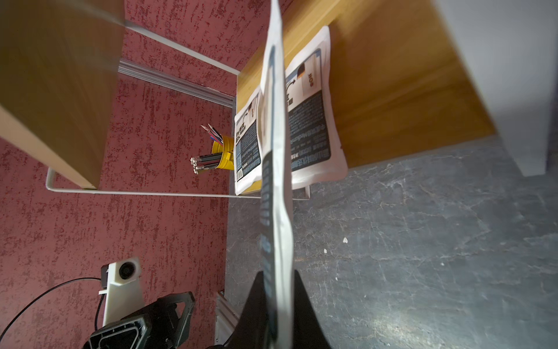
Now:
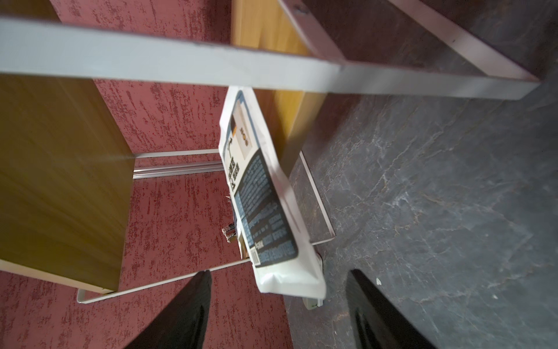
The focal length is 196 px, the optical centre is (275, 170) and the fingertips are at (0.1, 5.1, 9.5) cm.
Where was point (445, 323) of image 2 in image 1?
[394, 276]
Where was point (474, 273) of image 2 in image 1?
[434, 247]
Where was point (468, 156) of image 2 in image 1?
[471, 167]
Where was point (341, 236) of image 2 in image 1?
[320, 198]
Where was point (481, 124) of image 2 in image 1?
[494, 147]
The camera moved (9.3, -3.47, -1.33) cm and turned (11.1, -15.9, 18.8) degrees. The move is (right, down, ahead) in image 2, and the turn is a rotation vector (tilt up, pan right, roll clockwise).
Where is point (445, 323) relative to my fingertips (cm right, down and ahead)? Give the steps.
Match in image 1: (394, 276)
Lens distortion: small
Corrected for the turn = (394, 276) rotated by (-11.1, 15.9, -18.8) degrees = (567, 297)
Parallax in x = 567 - 445 = 122 px
Pixels from centre = 567 - 275 = 292 px
Depth = (focal length * move right - pixels from centre * move ahead) / parallax = (196 * 9.3 - 292 * (-1.33)) / 122 = (1822.8 - (-388.36)) / 122 = 2211.16 / 122 = 18.1 cm
Right of the camera ~ 15.8 cm
Down from the camera ~ 13.2 cm
From the fingertips = (right, down, depth) - fingertips = (15.8, 13.2, 18.1) - (0.1, 5.1, 9.5) = (15.7, 8.1, 8.6) cm
Is that point where the fingertips would close? no
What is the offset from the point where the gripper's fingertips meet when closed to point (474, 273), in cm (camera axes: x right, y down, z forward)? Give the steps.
Match in image 1: (434, 247)
Lens distortion: small
Corrected for the turn = (434, 247) rotated by (-11.1, 15.9, -18.8) degrees = (616, 238)
Parallax in x = 616 - 474 = 142 px
Pixels from centre = 616 - 275 = 341 px
Depth = (focal length * move right - pixels from centre * move ahead) / parallax = (196 * 9.3 - 341 * (-1.33)) / 142 = (1822.8 - (-453.53)) / 142 = 2276.33 / 142 = 16.0 cm
Right of the camera ~ 16.3 cm
Down from the camera ~ 7.8 cm
From the fingertips = (right, down, depth) - fingertips = (16.3, 7.8, 16.0) - (0.1, 5.1, 9.5) = (16.2, 2.7, 6.5) cm
Is that point where the fingertips would close? no
